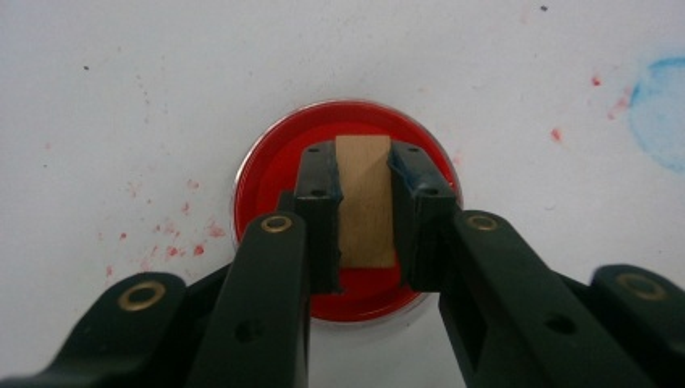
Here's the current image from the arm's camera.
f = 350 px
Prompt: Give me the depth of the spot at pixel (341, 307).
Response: 11.2 centimetres

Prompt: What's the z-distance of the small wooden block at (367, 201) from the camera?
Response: 9.9 centimetres

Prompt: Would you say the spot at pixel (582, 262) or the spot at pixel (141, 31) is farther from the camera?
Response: the spot at pixel (141, 31)

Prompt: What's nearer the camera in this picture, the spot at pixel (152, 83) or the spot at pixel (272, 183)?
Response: the spot at pixel (272, 183)

